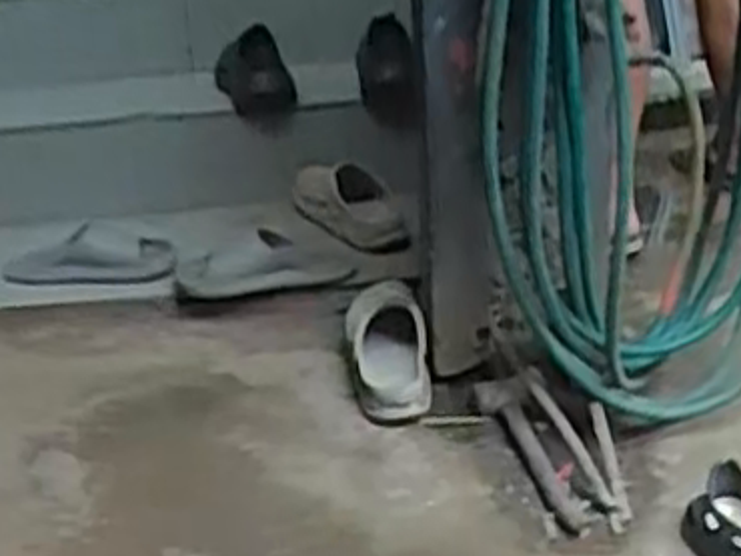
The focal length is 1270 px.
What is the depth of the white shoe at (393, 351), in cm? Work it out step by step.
Opposite edges: (379, 282), (398, 422)
Actual size across the line of sight ≈ 19.6 cm
Size in pixels = √((398 − 379)² + (422 − 282)²) = 141 px
Distance = focal length × actual size ÷ size in pixels = 1270 × 19.6 ÷ 141 = 176.5 cm
